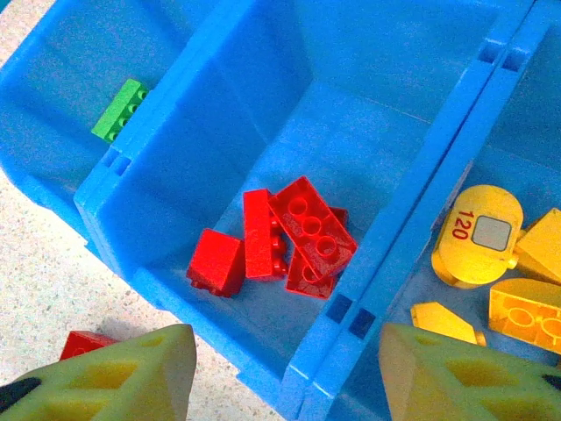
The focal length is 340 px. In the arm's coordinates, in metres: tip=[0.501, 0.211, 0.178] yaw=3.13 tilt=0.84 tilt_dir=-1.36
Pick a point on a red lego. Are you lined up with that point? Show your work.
Red lego: pixel (216, 267)
Going straight down, the gripper lands at: (315, 341)
Error right in the picture ~ -0.080 m
Error up in the picture ~ 0.049 m
Picture right, in the arm's axes = (cos(yaw), sin(yaw)) = (cos(3.13), sin(3.13)) = (-1.000, 0.012)
Picture up, in the arm's axes = (-sin(yaw), cos(yaw)) = (-0.012, -1.000)
Move = error right * picture right + error up * picture up = -0.080 * (-1.000, 0.012) + 0.049 * (-0.012, -1.000) = (0.079, -0.050) m
Goal = tip + move = (0.501, 0.211) + (0.079, -0.050) = (0.580, 0.161) m
Length of the move = sqrt(0.079**2 + (-0.050)**2) = 0.093 m
Lined up (within 0.02 m)? 0.093 >= 0.02, so no
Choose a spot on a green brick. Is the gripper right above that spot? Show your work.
Green brick: pixel (133, 92)
Going straight down, the gripper lands at: (315, 341)
Error right in the picture ~ -0.175 m
Error up in the picture ~ 0.218 m
Picture right, in the arm's axes = (cos(yaw), sin(yaw)) = (cos(3.13), sin(3.13)) = (-1.000, 0.012)
Picture up, in the arm's axes = (-sin(yaw), cos(yaw)) = (-0.012, -1.000)
Move = error right * picture right + error up * picture up = -0.175 * (-1.000, 0.012) + 0.218 * (-0.012, -1.000) = (0.172, -0.220) m
Goal = tip + move = (0.501, 0.211) + (0.172, -0.220) = (0.673, -0.009) m
Length of the move = sqrt(0.172**2 + (-0.220)**2) = 0.279 m
Lined up (within 0.02 m)? 0.279 >= 0.02, so no
